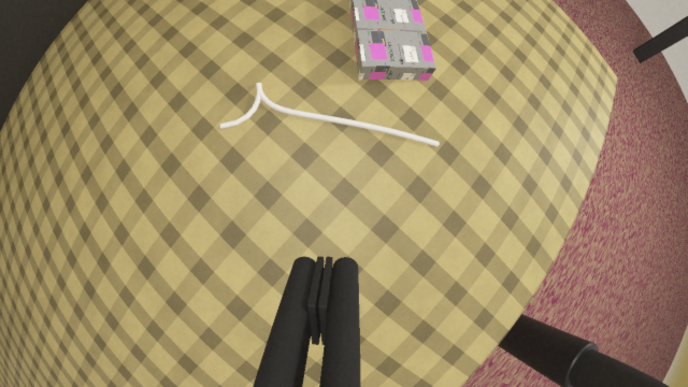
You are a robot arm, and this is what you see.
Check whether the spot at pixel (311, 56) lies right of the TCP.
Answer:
no
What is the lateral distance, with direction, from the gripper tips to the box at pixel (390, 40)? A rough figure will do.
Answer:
right 5 cm
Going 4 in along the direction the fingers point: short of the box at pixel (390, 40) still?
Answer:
yes
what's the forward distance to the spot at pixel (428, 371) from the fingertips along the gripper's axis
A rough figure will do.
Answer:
10 cm
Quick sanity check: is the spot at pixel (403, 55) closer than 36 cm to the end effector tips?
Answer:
yes
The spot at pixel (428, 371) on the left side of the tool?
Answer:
no
